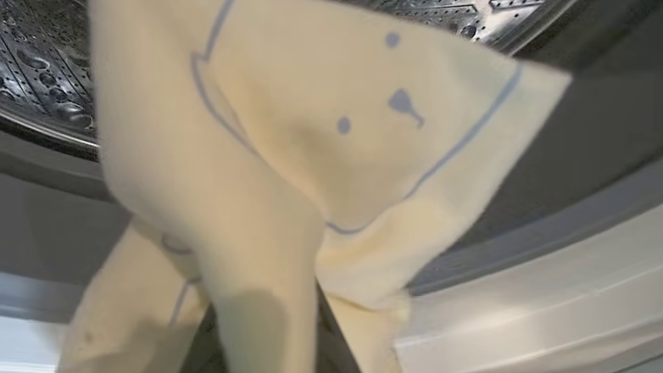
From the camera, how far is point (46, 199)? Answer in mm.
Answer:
~157 mm
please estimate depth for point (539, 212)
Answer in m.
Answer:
~0.148 m
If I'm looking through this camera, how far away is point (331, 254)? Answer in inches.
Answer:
~3.8 in
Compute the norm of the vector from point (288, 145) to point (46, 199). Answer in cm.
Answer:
~12.9 cm
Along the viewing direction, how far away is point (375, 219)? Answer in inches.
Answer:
~3.8 in
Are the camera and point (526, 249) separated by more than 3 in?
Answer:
yes
